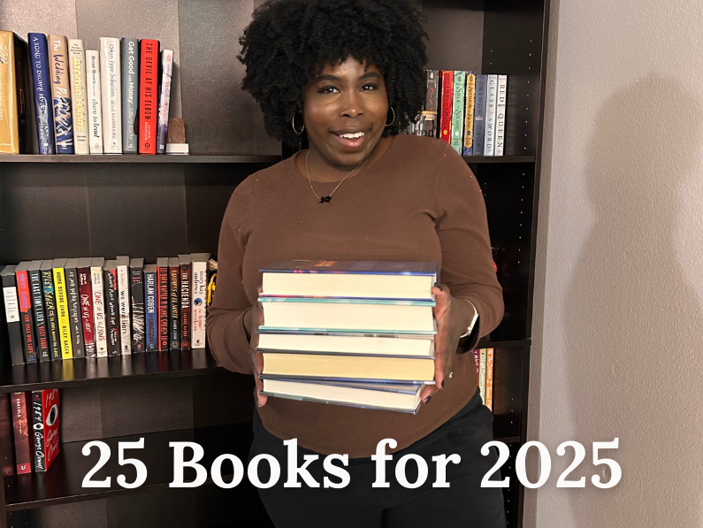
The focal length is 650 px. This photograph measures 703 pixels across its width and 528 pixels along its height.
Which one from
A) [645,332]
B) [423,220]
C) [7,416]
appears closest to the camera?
[423,220]

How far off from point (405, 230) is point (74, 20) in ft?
3.56

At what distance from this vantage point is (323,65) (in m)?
1.14

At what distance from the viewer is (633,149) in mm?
1347

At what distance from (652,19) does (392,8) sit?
53cm

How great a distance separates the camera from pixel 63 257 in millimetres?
1726

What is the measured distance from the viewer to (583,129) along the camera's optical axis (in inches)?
60.0

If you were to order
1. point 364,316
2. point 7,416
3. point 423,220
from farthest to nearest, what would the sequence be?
point 7,416
point 423,220
point 364,316

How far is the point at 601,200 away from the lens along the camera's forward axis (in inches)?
57.6

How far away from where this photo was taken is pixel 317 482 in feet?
3.77

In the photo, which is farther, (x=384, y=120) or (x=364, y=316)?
(x=384, y=120)

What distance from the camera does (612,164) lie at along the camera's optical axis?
1419mm

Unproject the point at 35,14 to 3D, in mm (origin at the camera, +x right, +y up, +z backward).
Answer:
(-779, 615, -1616)

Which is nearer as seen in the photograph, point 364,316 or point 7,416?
point 364,316

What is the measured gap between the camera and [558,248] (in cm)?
167

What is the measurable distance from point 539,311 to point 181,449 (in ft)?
3.41

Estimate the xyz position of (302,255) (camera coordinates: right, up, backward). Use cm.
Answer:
(-8, 2, -114)

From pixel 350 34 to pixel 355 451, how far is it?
2.37 ft

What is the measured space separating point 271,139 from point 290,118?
0.52m

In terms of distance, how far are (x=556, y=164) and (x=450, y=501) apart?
909 millimetres

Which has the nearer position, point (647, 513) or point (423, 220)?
point (423, 220)

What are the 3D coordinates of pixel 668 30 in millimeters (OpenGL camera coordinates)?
(602, 442, -1241)

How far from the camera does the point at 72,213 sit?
1.72 m
